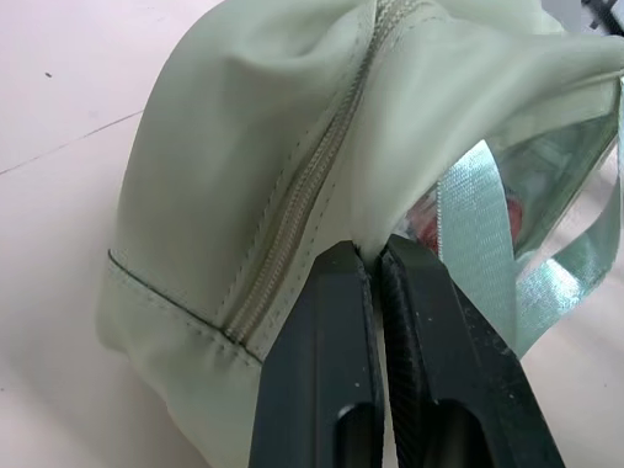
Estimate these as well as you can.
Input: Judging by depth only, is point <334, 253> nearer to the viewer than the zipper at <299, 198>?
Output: Yes.
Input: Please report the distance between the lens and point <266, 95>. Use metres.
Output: 0.107
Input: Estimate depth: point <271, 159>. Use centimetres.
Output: 11.3
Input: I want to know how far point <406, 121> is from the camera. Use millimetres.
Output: 97
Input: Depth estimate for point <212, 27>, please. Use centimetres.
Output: 11.1
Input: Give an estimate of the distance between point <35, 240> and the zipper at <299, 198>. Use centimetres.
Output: 15.4
